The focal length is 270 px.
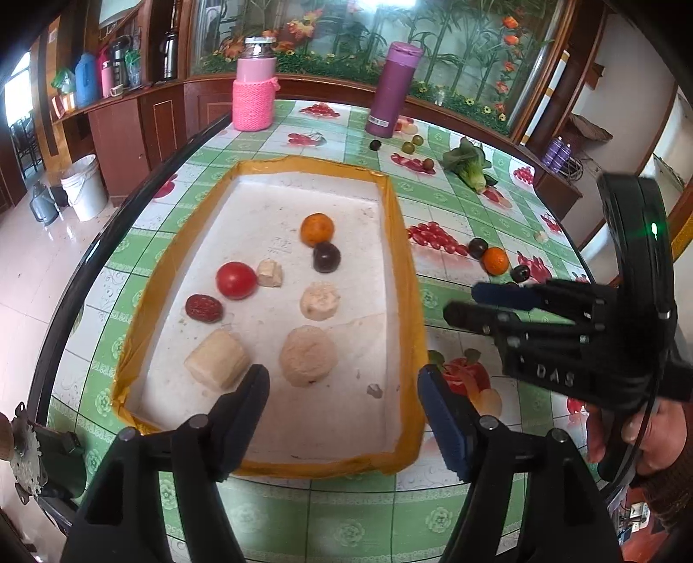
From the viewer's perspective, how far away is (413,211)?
328mm

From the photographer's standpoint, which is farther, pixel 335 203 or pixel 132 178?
pixel 132 178

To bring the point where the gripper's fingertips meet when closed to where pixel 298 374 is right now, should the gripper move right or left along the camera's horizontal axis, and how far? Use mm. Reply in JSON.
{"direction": "left", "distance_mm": 26}

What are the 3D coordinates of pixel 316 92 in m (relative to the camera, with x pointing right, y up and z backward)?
(-0.116, 0.943, -0.950)

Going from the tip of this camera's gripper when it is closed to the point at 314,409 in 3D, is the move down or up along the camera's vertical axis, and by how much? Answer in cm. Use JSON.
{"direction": "down", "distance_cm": 4.0}

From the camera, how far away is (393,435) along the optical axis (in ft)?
0.514

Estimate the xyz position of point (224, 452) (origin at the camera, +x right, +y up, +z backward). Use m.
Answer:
(-0.035, -0.046, -0.064)

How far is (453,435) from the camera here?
0.073 metres

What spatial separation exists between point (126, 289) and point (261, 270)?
5.31 inches

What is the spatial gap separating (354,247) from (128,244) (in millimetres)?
244

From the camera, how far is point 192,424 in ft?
0.227

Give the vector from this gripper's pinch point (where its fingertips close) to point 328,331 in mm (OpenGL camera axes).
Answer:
(-10, 9, -74)

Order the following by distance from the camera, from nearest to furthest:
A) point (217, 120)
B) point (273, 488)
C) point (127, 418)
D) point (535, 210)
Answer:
point (127, 418) < point (273, 488) < point (217, 120) < point (535, 210)

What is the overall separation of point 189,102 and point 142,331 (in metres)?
1.419

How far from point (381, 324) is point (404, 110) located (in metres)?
1.242

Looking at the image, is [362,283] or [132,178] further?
[132,178]

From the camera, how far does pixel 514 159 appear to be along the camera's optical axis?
0.542m

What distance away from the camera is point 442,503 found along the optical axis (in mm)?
142

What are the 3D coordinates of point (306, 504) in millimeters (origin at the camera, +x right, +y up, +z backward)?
(-23, -132, -131)

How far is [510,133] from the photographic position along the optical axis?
41.63 inches

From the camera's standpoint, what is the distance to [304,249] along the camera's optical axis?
24.9 centimetres

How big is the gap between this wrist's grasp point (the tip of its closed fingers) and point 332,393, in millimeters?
55

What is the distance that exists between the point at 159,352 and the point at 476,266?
0.340 meters

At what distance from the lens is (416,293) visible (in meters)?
0.183

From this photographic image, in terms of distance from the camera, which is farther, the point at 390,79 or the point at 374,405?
the point at 390,79

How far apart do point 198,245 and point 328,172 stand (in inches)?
6.55

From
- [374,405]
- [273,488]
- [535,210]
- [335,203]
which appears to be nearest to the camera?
[273,488]
